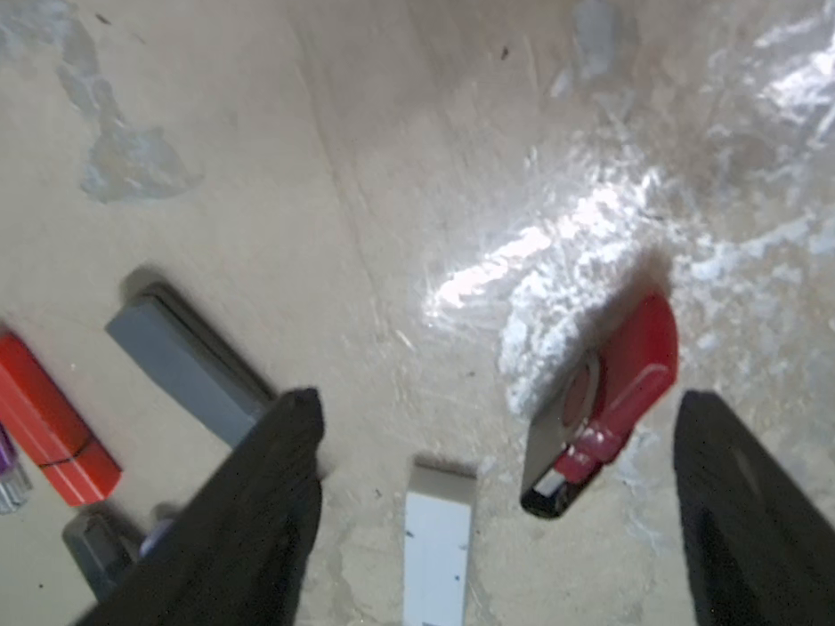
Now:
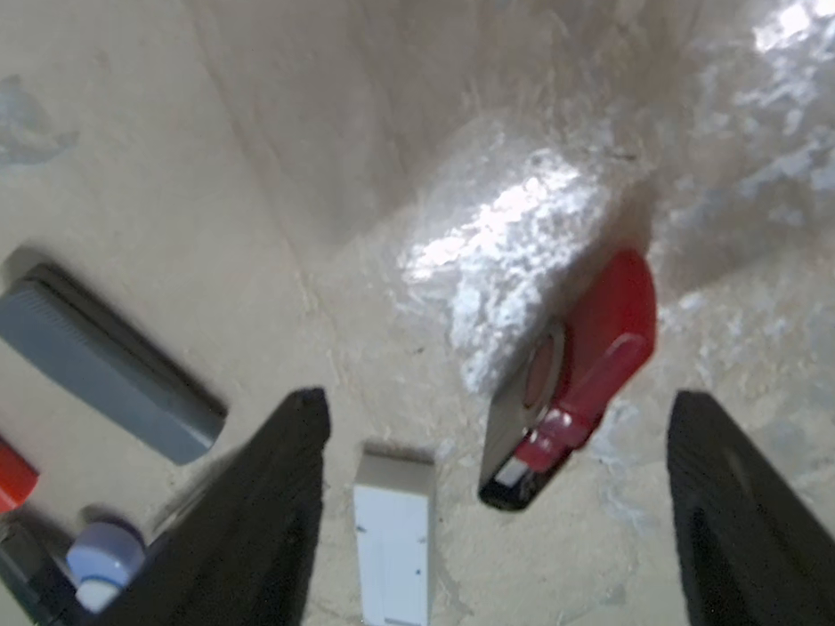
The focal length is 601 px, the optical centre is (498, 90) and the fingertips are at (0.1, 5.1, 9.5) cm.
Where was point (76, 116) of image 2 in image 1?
[203, 162]
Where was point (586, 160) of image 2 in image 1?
[622, 218]
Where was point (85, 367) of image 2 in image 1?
[186, 375]
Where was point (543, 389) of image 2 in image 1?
[580, 410]
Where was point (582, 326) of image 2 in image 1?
[614, 357]
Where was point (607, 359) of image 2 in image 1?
[636, 386]
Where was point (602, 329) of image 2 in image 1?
[632, 360]
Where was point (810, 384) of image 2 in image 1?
[809, 420]
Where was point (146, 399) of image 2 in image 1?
[235, 406]
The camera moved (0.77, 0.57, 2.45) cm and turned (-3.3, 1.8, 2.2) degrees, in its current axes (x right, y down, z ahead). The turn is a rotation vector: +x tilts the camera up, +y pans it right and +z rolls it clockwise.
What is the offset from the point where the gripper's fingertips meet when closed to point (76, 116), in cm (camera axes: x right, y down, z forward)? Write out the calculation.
Match in image 1: (203, 162)
Lens distortion: small
Without the rotation = (203, 162) rotated by (3.3, -1.8, -2.2) degrees = (183, 140)
Parallax in x = 183 - 76 = 107 px
Pixels from centre = 183 - 498 = -315 px
Depth = (focal length · move right - pixels from centre · move ahead) / parallax = (601 · 0.77 - (-315) · 2.45) / 107 = (462.77 - (-771.75)) / 107 = 1234.52 / 107 = 11.5 cm
Right of the camera = (x - centre x) · depth / focal length = (76 - 498) · 11.5 / 601 = -8.1 cm
Down from the camera = (y - centre y) · depth / focal length = (116 - 90) · 11.5 / 601 = 0.5 cm
Offset = (right, down, depth) - fingertips = (-8.1, 0.5, 11.5) - (0.1, 5.1, 9.5) = (-8.2, -4.6, 2.0) cm
Between the fingers? no
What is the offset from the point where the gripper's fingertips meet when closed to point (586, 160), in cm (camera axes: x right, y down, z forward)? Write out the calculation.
Match in image 1: (622, 218)
Lens distortion: small
Without the rotation = (622, 218) rotated by (3.3, -1.8, -2.2) degrees = (605, 177)
Parallax in x = 605 - 586 = 19 px
Pixels from centre = 605 - 498 = 107 px
Depth = (focal length · move right - pixels from centre · move ahead) / parallax = (601 · 0.77 - 107 · 2.45) / 19 = (462.77 - 262.15) / 19 = 200.62 / 19 = 10.6 cm
Right of the camera = (x - centre x) · depth / focal length = (586 - 498) · 10.6 / 601 = 1.6 cm
Down from the camera = (y - centre y) · depth / focal length = (160 - 90) · 10.6 / 601 = 1.2 cm
Offset = (right, down, depth) - fingertips = (1.6, 1.2, 10.6) - (0.1, 5.1, 9.5) = (1.5, -3.9, 1.1) cm
Between the fingers? no
